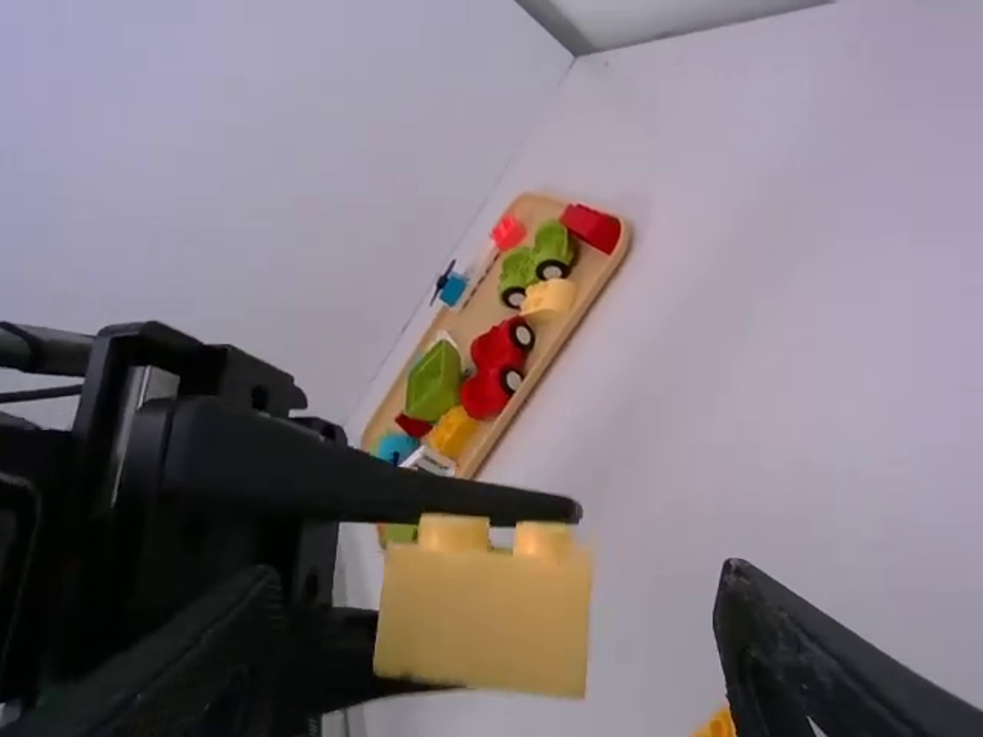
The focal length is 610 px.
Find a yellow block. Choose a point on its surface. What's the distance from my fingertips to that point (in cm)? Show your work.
Where the fingertips would meet: at (497, 596), depth ≈ 9.5 cm
Yellow block: at (483, 622), depth ≈ 9.1 cm
Ahead = object depth − fingertip depth = 9.1 − 9.5 = -0.4 cm
Right of the fingertips ≈ -0.2 cm
Down from the fingertips ≈ 0.3 cm
Total distance = √(ahead² + right² + down²) = √((-0.4)² + (-0.2)² + 0.3²) = 0.5 cm
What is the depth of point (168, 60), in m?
0.671
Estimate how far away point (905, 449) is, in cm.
25.9
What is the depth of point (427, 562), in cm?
9.4
